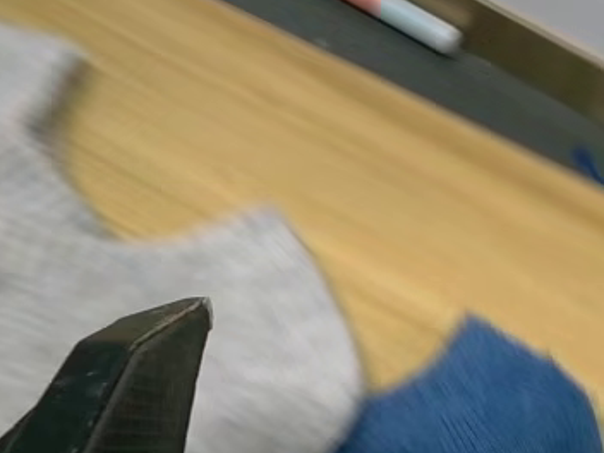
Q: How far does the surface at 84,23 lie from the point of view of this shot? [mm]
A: ~212mm
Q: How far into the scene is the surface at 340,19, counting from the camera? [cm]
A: ~106.5cm
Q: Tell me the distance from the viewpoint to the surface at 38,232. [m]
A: ~0.171m
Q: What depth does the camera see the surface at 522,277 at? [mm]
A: ~172mm
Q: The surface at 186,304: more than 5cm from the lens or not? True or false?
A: True
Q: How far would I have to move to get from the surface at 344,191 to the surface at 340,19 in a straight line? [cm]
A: ~93.5cm
